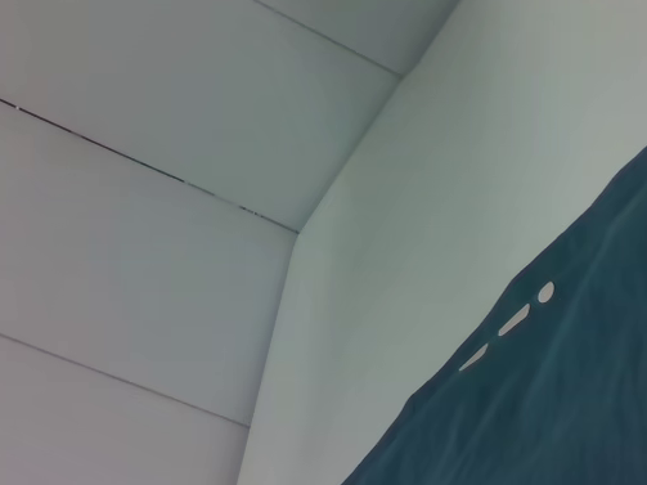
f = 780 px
Query: Range to pixel <270, 5> in cm?
Result: roughly 105.4 centimetres
Query: Work out which of the shirt at <606, 412> and pixel <308, 166> is closer to the camera.
Result: the shirt at <606, 412>
Query: distance from camera to pixel <198, 205> in cm?
Result: roughly 129.4 centimetres
Query: how about pixel <234, 1>, is it farther than 66 centimetres from the camera
Result: yes
Query: Between pixel <224, 48> and pixel <313, 223>, which is nearer the lens?
Result: pixel <224, 48>
